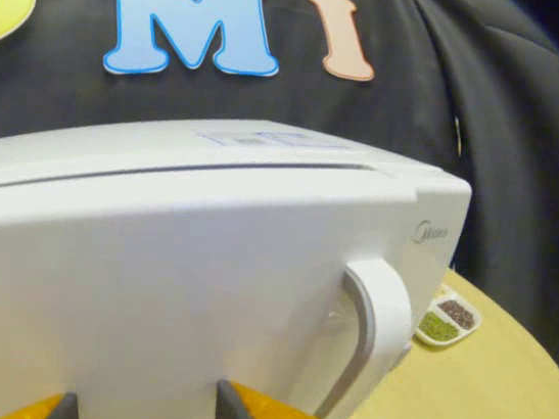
Calculate the distance from the point located at <100, 306> to the spot at pixel <22, 230>. Tell me briefly.
It comes to 45 millimeters.
Which is further off, the spot at pixel <22, 230> or the spot at pixel <63, 84>? Tell me briefly.
I think the spot at pixel <63, 84>.
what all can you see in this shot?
a white appliance with a handle, a divided white dish of green and dark bits, a yellowish tabletop, colorful cutout letters, a black cloth and orange and black gripper tips.
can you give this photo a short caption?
close-up of a white midea appliance
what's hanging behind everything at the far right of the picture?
a black cloth or curtain
